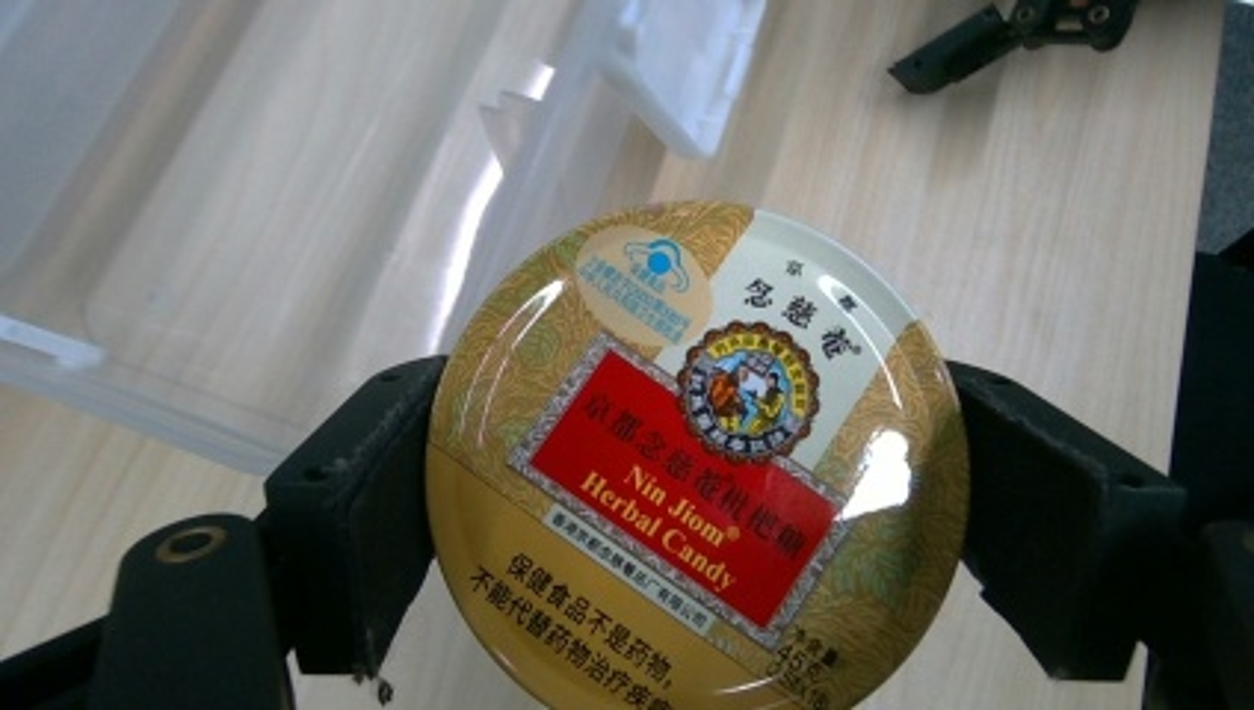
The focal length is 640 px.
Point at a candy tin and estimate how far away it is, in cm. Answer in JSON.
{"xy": [699, 445], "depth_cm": 8.0}
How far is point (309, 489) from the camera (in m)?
0.06
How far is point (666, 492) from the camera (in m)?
0.08
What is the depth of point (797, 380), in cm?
8.1
